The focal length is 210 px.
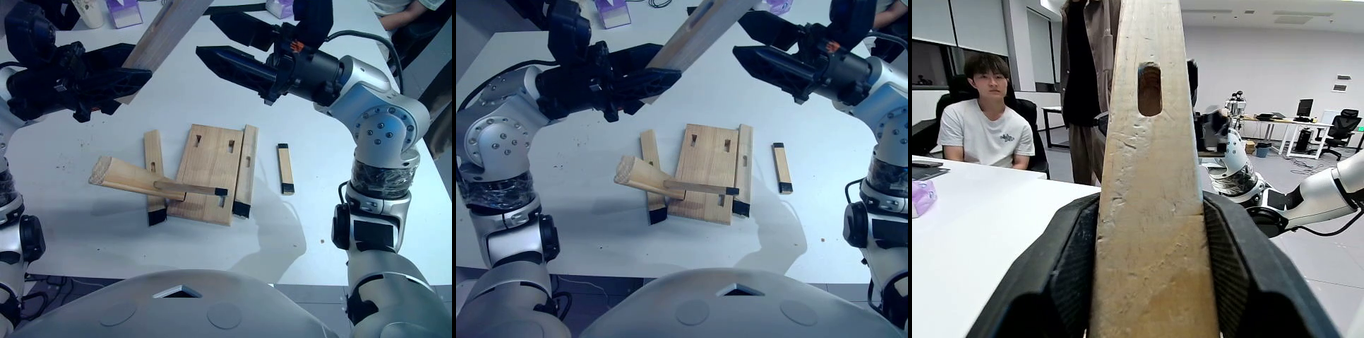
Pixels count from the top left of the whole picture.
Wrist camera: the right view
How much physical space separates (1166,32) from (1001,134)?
125.3 cm

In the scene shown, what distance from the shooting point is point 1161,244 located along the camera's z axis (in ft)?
0.233

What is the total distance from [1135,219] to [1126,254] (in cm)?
1.2

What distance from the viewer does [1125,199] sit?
7.7 cm

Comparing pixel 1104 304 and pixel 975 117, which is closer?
pixel 1104 304

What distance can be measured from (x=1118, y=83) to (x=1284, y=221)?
1.159 ft

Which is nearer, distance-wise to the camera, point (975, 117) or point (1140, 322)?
point (1140, 322)

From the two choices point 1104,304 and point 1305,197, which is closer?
point 1104,304

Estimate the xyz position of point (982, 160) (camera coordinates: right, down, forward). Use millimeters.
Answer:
(-815, -114, 1086)

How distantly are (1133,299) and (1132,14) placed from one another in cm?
13.5

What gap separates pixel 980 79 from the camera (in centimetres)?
97.1

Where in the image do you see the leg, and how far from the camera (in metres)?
[1149,176], 0.080 metres

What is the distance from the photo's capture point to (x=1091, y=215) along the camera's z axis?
0.242 feet

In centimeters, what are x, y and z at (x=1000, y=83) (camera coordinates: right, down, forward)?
(-67.2, -46.6, 100.4)

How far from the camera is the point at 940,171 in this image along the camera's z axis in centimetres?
79.8

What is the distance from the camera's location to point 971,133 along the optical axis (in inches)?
41.18

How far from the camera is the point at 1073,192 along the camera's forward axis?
731 millimetres

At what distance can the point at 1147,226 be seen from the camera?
0.073m
